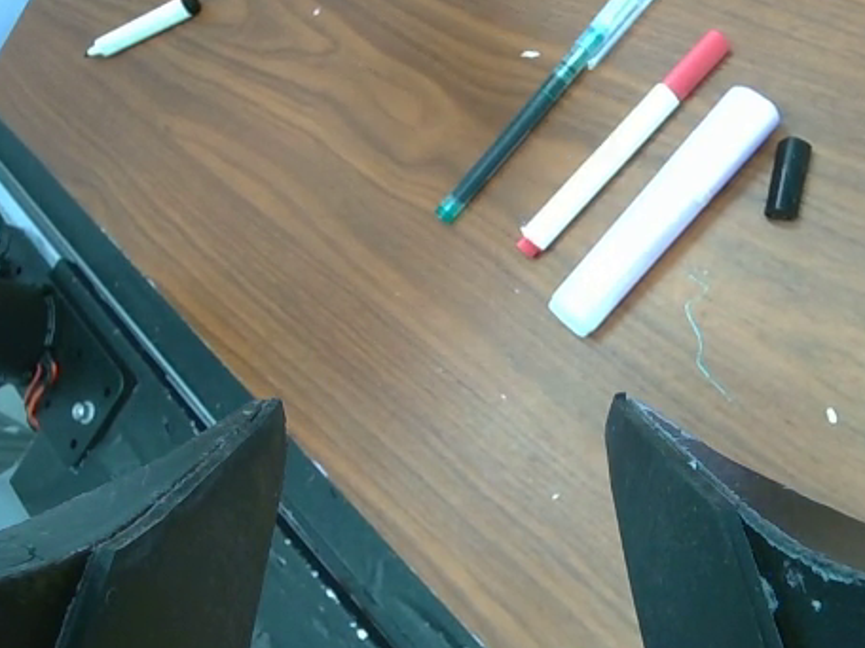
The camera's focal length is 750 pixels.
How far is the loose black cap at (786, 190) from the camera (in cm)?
29.1
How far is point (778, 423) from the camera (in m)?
0.278
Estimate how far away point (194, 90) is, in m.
0.482
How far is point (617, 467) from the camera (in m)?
0.139
